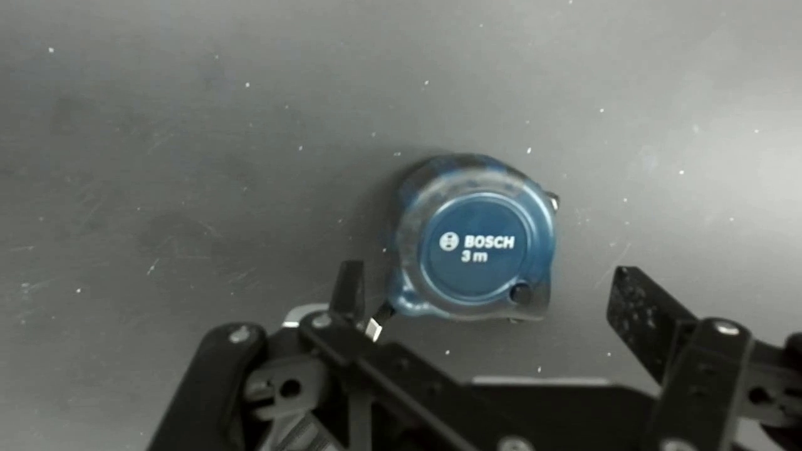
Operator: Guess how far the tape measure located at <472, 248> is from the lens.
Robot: Roughly 15.6cm.
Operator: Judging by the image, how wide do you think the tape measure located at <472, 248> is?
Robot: Roughly 5.7cm.
